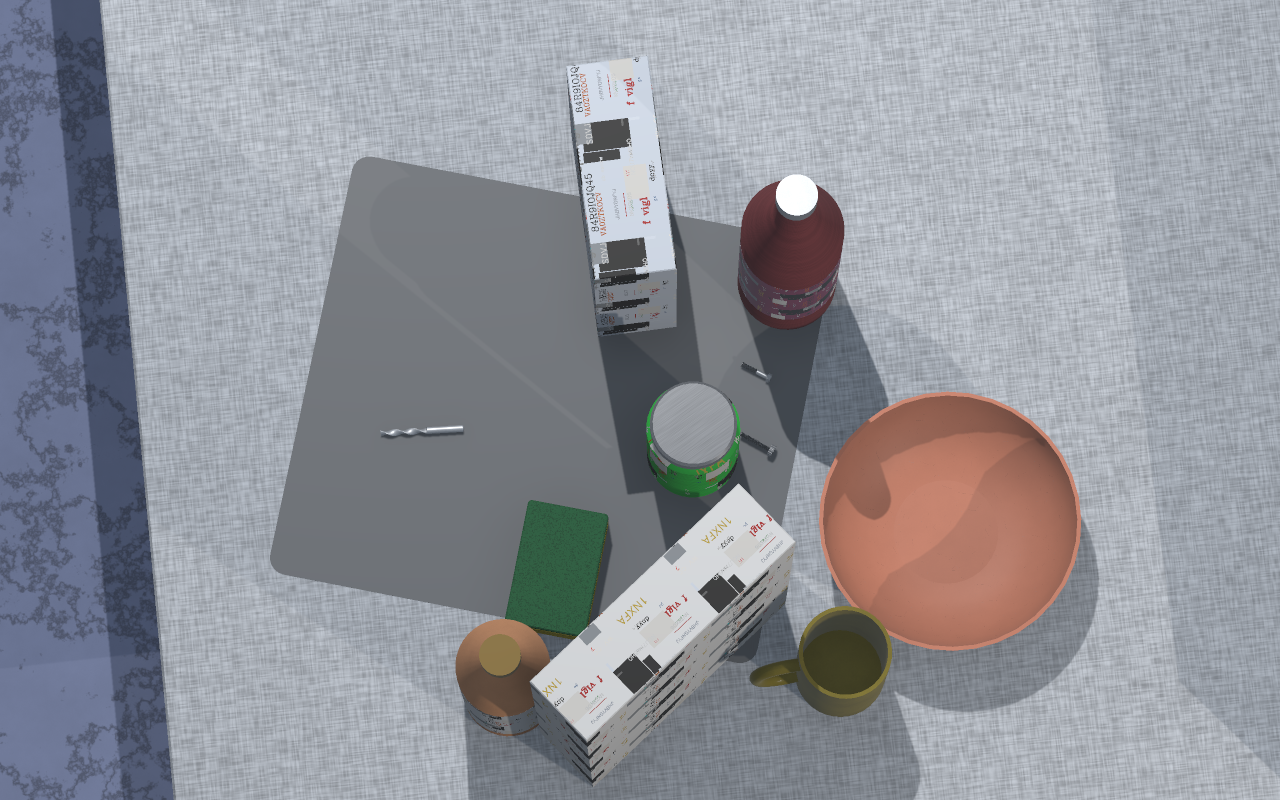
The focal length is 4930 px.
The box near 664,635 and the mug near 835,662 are 0.34m apart.
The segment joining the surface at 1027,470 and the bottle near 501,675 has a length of 0.47m.
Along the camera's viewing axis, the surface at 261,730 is 3.74m out.
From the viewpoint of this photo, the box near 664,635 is 3.44m away.
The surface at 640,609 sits 3.44m from the camera.
